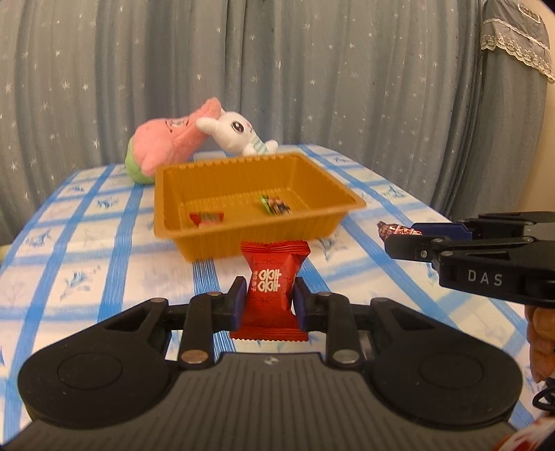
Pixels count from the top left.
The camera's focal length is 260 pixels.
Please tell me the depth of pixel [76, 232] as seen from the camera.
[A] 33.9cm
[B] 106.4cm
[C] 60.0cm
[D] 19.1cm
A
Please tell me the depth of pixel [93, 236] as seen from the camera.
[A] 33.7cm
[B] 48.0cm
A
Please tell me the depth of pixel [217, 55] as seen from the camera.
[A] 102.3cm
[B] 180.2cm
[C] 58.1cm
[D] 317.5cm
C
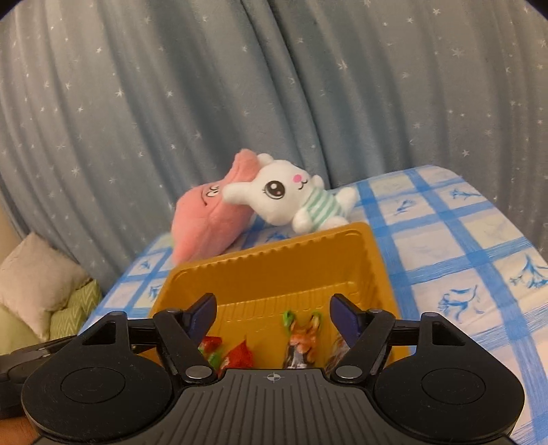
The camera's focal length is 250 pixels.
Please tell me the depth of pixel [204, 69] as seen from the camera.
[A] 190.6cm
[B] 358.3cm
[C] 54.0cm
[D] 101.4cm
C
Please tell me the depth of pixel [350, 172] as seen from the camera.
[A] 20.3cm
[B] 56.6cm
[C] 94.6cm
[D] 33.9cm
B
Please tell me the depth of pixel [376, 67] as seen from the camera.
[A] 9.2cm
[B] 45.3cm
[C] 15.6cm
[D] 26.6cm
B
